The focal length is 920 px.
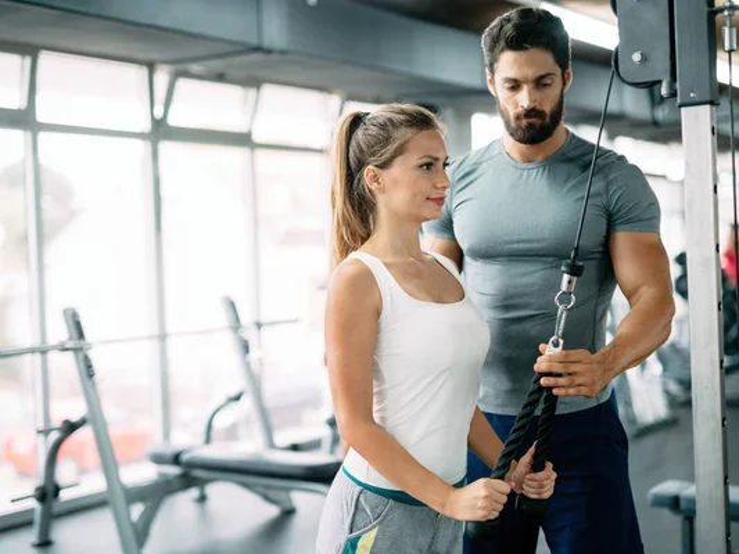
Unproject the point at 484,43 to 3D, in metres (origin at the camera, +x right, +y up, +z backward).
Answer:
(0.20, 0.41, -1.60)

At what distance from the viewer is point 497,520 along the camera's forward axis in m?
1.24

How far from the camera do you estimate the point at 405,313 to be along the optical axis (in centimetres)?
131

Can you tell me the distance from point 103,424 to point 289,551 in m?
0.99

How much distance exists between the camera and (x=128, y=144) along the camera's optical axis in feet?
18.3

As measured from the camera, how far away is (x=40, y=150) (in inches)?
200

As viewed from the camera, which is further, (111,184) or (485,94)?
(485,94)

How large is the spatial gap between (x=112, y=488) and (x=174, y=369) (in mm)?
2135

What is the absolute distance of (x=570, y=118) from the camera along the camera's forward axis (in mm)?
8668

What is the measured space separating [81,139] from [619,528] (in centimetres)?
443

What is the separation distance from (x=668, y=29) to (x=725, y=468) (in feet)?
1.94

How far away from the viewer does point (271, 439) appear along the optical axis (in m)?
4.72

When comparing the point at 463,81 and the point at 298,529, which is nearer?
the point at 298,529

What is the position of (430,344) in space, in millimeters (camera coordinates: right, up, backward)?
(88, -97, -1315)

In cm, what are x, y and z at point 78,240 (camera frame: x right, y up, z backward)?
(-171, 22, -539)

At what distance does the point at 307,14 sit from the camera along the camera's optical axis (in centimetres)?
509

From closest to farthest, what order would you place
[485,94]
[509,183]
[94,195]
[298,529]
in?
1. [509,183]
2. [298,529]
3. [94,195]
4. [485,94]

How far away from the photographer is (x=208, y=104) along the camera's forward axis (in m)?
6.11

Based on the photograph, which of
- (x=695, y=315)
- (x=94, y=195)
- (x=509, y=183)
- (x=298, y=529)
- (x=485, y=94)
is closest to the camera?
(x=695, y=315)

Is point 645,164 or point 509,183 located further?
point 645,164

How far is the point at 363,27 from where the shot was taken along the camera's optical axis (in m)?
5.56

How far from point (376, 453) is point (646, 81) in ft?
2.06
